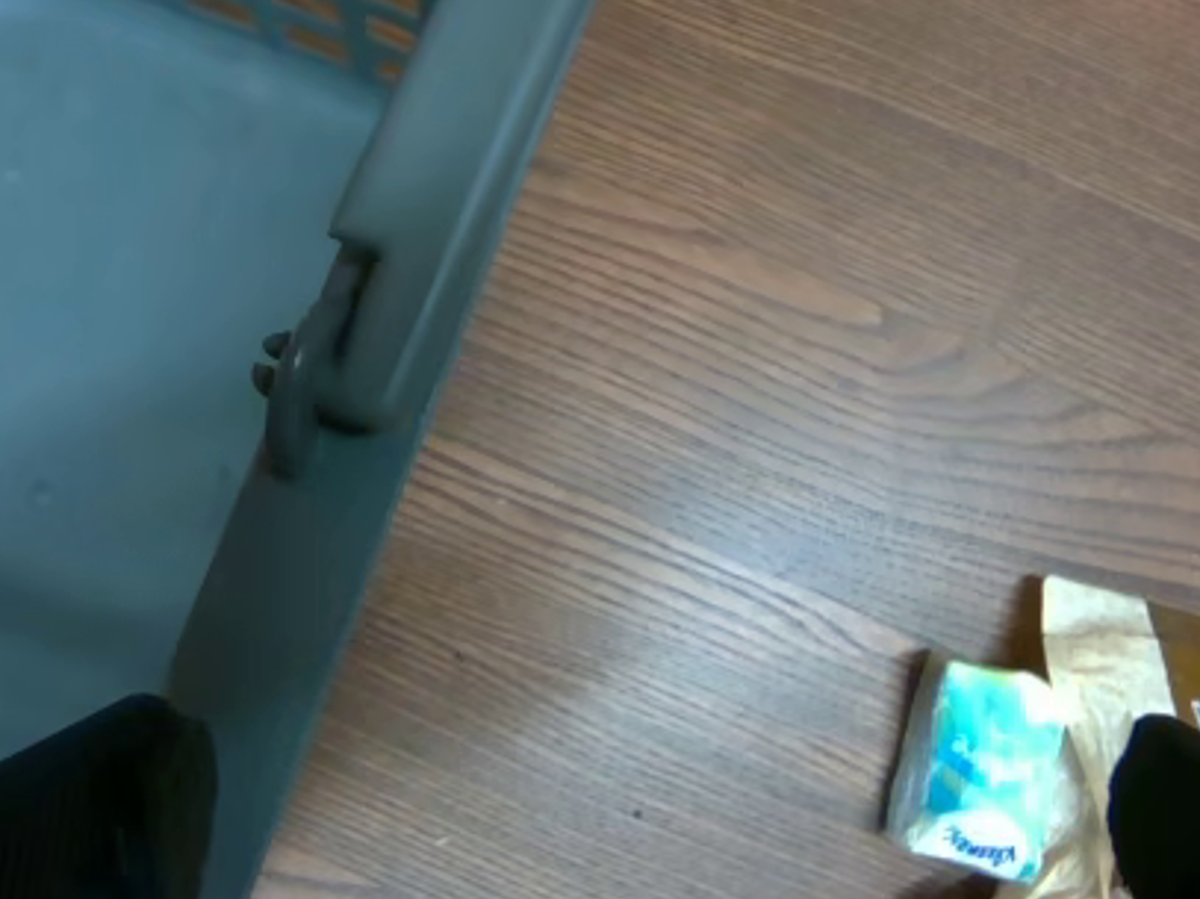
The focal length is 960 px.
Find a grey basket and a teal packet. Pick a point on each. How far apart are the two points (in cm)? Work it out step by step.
Grey basket: at (69, 89), depth ≈ 34.8 cm
Teal packet: at (980, 782), depth ≈ 35.0 cm
Difference in the image plane ≈ 42.0 cm
Depth difference = 35.0 - 34.8 = 0.2 cm
Total distance = √(difference in the image plane² + depth difference²) = √(42.0² + 0.2²) = 42.0 cm
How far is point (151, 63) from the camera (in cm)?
35.3
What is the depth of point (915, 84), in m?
0.422
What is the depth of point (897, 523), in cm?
39.3
